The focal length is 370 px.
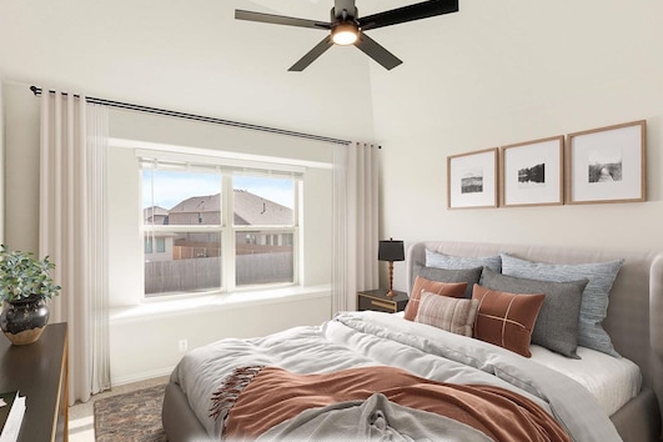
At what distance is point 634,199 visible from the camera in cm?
256

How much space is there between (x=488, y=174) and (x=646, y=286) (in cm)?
146

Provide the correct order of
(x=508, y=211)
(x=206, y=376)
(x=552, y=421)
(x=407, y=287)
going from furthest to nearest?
1. (x=407, y=287)
2. (x=508, y=211)
3. (x=206, y=376)
4. (x=552, y=421)

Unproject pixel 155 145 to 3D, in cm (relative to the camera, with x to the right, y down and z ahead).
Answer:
(-161, -69, 336)

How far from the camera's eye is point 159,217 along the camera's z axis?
3.76m

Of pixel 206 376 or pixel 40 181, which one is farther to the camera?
pixel 40 181

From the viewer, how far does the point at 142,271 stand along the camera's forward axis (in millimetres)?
3630

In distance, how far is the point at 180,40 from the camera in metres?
2.86

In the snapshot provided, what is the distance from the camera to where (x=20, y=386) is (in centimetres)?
128

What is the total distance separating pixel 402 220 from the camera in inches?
173

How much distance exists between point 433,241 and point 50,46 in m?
3.59

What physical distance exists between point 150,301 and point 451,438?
3271 mm

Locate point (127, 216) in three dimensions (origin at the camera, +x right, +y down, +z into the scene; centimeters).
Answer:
(-196, -4, 355)

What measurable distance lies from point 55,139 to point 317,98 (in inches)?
91.0

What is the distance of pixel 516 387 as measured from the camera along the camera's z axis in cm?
174

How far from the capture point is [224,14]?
2.86 meters

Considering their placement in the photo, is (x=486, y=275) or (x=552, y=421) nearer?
(x=552, y=421)

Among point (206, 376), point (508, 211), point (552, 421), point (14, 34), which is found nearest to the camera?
point (552, 421)

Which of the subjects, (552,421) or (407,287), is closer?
(552,421)

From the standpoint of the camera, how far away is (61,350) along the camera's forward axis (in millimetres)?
1684

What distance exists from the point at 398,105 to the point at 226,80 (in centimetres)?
180

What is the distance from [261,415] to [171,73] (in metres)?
2.75

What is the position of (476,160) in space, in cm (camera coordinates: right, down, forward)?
(136, -57, 354)
